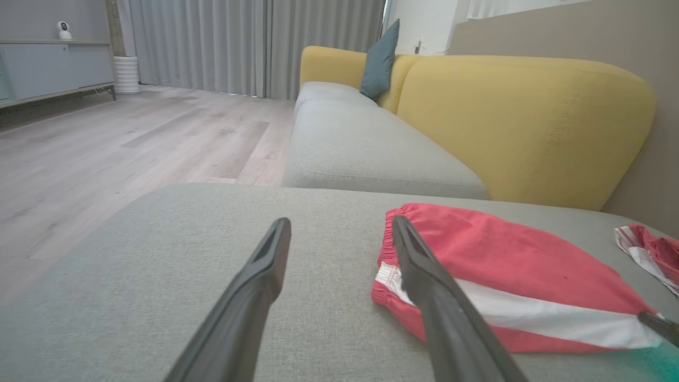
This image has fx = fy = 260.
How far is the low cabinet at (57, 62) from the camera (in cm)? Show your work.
True span: about 37.0 cm
Edge pixels: (57, 41), (57, 95)
Span in the image = 95 - 41 = 54 px
Distance = focal length * true span / span in the image = 260 * 37.0 / 54 = 178.1 cm
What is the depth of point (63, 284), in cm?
24.0
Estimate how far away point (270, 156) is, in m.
1.600
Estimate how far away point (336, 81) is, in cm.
265.2
